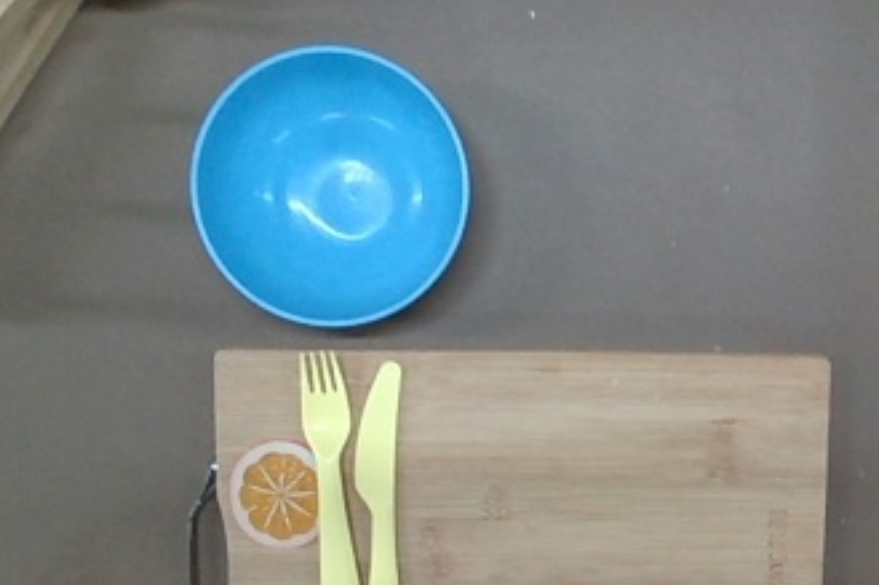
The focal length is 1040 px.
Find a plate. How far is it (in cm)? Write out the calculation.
Location: (327, 188)
Edge pixels: (230, 87), (428, 285)
Apparent span = sqrt((428 - 230)^2 + (285 - 87)^2) = 280 px
Physical span ≈ 13.4 cm
Distance from the camera = focal length * physical span / apparent span = 1040 * 13.4 / 280 = 49.8 cm
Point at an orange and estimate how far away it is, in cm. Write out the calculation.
Location: (273, 487)
Edge pixels: (273, 442), (273, 546)
Apparent span = 546 - 442 = 104 px
Physical span ≈ 5.6 cm
Distance from the camera = focal length * physical span / apparent span = 1040 * 5.6 / 104 = 56.0 cm
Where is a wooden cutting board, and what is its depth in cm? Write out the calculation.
Location: (613, 532)
Edge pixels: (231, 561), (822, 567)
Apparent span = sqrt((822 - 231)^2 + (567 - 561)^2) = 591 px
Physical span ≈ 32.1 cm
Distance from the camera = focal length * physical span / apparent span = 1040 * 32.1 / 591 = 56.5 cm
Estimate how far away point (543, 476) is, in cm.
55.9
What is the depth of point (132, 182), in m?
0.55
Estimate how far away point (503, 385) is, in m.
0.55
